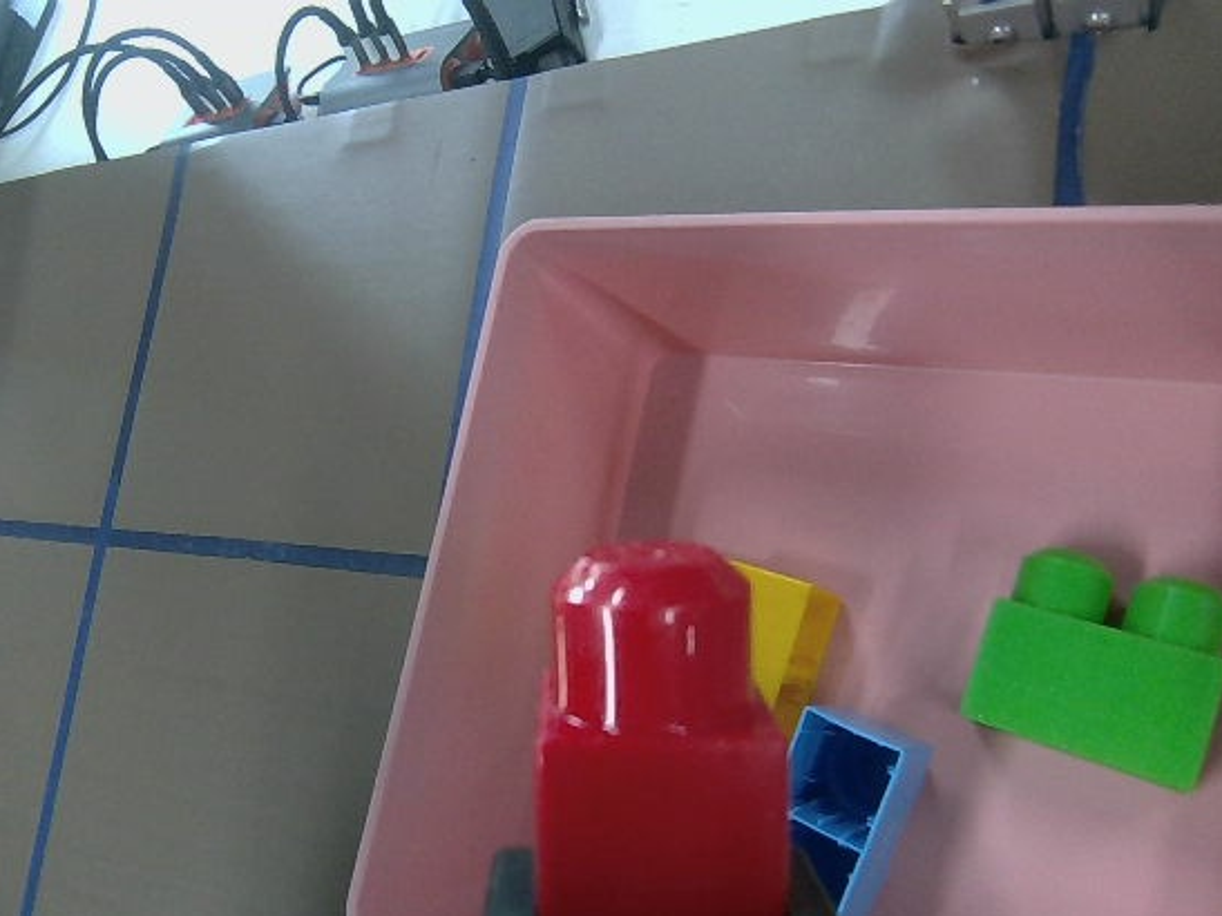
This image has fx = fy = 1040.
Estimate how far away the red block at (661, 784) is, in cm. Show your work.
Physical size ≈ 3.3 cm
Edge pixels: (537, 784), (787, 784)
Size in the image = 787 − 537 = 250 px
Distance = focal length × physical size ÷ size in the image = 1040 × 3.3 ÷ 250 = 13.7 cm
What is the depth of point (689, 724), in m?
0.138
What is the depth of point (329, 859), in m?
0.470
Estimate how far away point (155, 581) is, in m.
0.562
